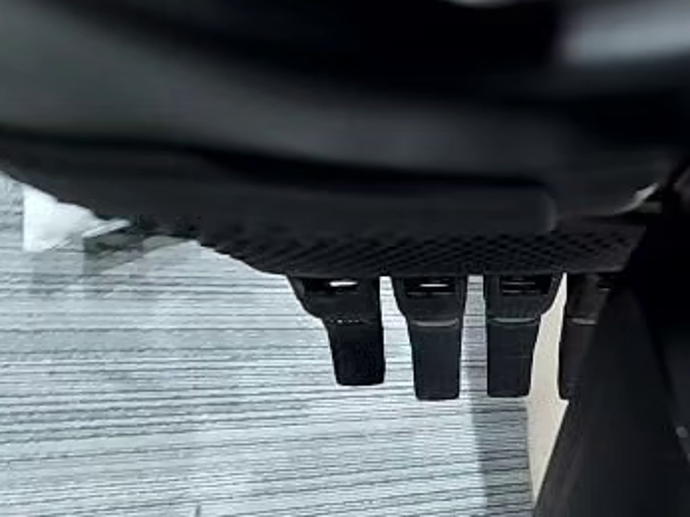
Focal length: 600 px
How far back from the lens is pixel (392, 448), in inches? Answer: 23.1 in, roughly.
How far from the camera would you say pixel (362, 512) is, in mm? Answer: 571 mm.
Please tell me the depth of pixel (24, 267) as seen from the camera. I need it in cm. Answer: About 63.2 cm from the camera.
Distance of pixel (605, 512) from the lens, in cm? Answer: Around 6.2 cm.
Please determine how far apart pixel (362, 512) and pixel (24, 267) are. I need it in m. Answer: About 0.382 m.
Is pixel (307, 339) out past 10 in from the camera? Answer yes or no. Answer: yes
